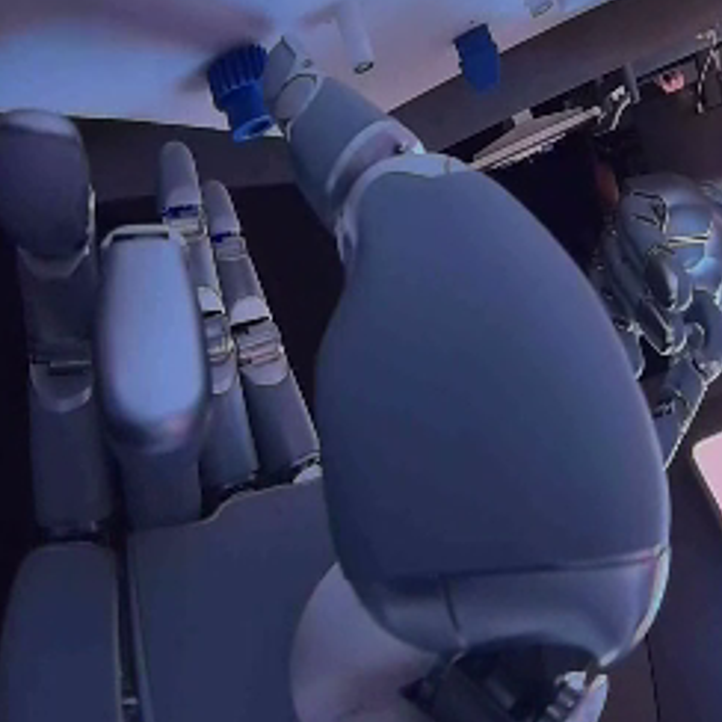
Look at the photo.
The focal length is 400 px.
Estimate the true distance between the point at <214, 34> and the point at <116, 84>. A rough figure will do. Write numbers in words. three centimetres
Estimate the true distance between the point at <483, 75> and the point at <380, 81>. A rough figure will do. Write numbers in words. five centimetres
Estimate the true distance between the point at <537, 128> and the point at <433, 54>. A rough figure will do. Write numbers in words. one hundred forty centimetres
Of the point at <116, 84> and the point at <483, 75>, which sits deeper in the scene? the point at <483, 75>
Camera-to-point at <427, 99> range? A rough figure will do. Write numbers in words. twenty-eight centimetres
Does the camera see the point at <214, 34> from a shorter distance than the point at <433, 54>? (yes/no) yes
Can you tell me which is farther away, the point at <380, 81> or the point at <537, 128>? the point at <537, 128>
